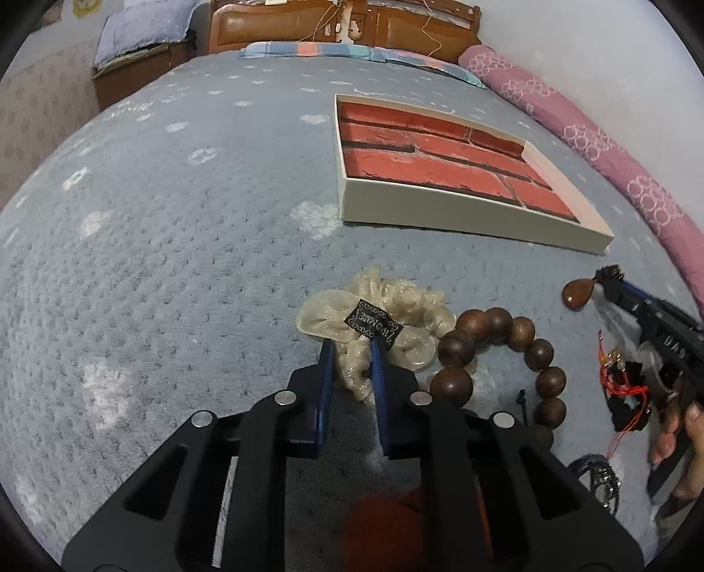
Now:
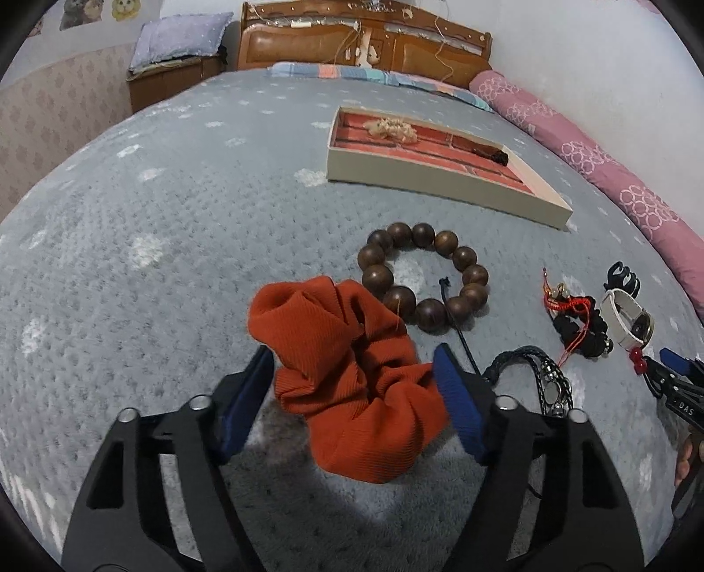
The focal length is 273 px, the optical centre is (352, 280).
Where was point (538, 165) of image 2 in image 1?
[552, 157]
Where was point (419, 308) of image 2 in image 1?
hidden
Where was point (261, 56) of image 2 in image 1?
[233, 38]
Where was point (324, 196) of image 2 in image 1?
[345, 258]
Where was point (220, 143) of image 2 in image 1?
[182, 159]
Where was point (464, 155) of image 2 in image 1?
[489, 155]
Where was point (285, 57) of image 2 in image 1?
[259, 37]
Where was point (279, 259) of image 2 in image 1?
hidden
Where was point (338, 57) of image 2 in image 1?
[316, 33]
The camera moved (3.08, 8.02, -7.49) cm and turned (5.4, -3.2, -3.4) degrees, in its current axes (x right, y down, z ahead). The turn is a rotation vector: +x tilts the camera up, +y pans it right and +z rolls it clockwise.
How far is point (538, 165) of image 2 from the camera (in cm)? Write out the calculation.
Match in image 1: (552, 157)
Lens distortion: too large to triangulate
Estimated depth ≈ 53.0 cm
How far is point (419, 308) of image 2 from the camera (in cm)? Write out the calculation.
Match in image 1: hidden, so can't triangulate
Estimated depth ≈ 15.3 cm
